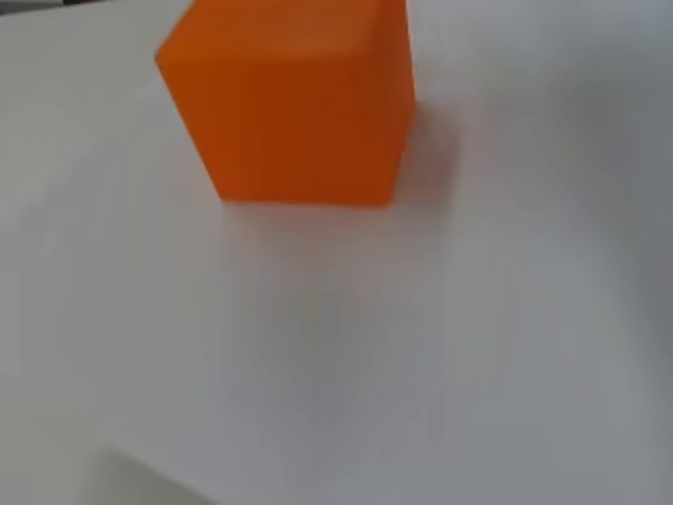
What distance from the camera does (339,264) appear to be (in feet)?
0.530

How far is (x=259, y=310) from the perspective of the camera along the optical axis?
15.7 centimetres

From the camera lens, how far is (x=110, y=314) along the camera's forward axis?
0.165 metres

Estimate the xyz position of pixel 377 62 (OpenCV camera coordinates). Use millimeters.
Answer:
(9, -44, 149)

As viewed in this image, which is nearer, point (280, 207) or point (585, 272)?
point (585, 272)

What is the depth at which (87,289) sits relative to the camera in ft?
0.568

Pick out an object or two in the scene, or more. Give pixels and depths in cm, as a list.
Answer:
- white sheet [421, 348]: 14.1 cm
- orange cube [295, 99]: 15.1 cm

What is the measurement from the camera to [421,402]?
0.133 meters

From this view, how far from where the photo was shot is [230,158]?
0.171 m

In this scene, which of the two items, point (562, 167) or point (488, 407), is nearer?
point (488, 407)

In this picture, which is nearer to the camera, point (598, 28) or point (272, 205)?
point (272, 205)

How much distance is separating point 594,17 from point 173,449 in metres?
0.183

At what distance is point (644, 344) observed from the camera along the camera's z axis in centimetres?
13.2

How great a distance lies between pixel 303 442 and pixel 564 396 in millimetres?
53

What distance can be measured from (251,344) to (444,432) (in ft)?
0.163

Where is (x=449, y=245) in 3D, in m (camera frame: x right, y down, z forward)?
(0.027, -0.002, 0.159)

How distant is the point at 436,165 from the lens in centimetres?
17.9

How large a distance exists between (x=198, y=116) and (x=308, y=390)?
73 millimetres
